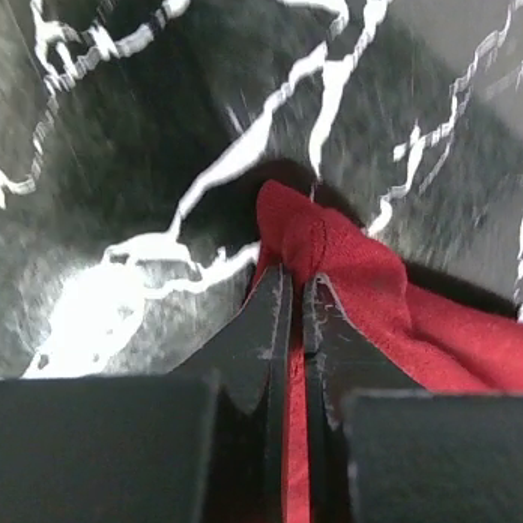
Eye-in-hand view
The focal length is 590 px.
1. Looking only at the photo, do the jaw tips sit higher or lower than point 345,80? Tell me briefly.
In the photo, the jaw tips appear lower than point 345,80.
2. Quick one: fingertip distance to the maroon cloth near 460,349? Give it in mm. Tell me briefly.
Looks like 78 millimetres.
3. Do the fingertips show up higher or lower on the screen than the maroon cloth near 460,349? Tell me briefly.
The fingertips are higher in the image.
